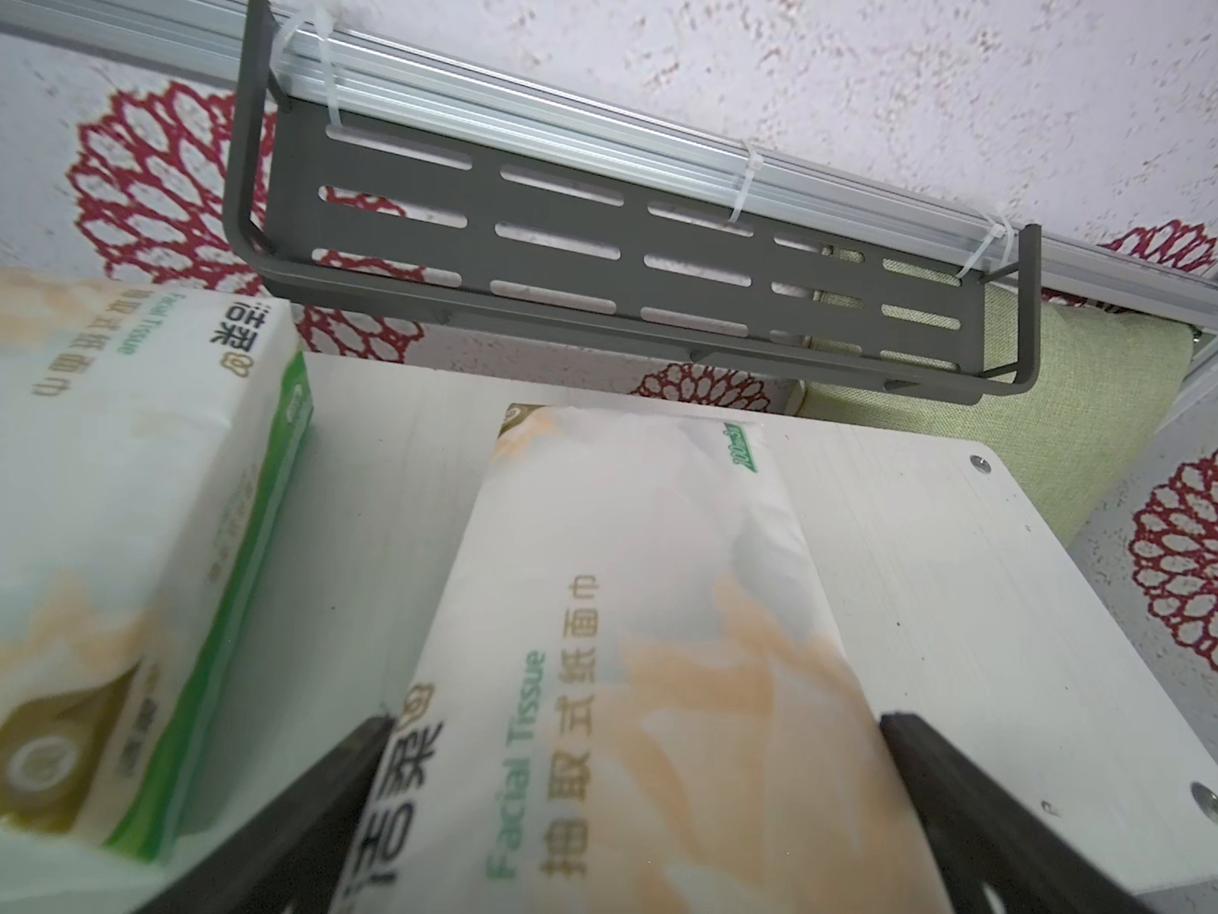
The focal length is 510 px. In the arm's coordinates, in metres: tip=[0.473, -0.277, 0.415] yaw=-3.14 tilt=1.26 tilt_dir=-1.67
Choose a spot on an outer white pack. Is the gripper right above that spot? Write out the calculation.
Outer white pack: pixel (135, 404)
Spot straight below the gripper: (590, 814)
Offset right in the image ≈ -0.121 m
Offset up in the image ≈ 0.058 m
Image right, in the arm's axes = (cos(yaw), sin(yaw)) = (cos(-3.14), sin(-3.14)) = (-1.000, -0.002)
Image up, in the arm's axes = (-sin(yaw), cos(yaw)) = (0.002, -1.000)
Move = offset right * image right + offset up * image up = -0.121 * (-1.000, -0.002) + 0.058 * (0.002, -1.000) = (0.121, -0.058) m
Goal = tip + move = (0.473, -0.277) + (0.121, -0.058) = (0.594, -0.335) m
Length of the move = sqrt(0.121^2 + (-0.058)^2) = 0.134 m
Lined up (within 0.02 m)? 0.134 >= 0.02, so no
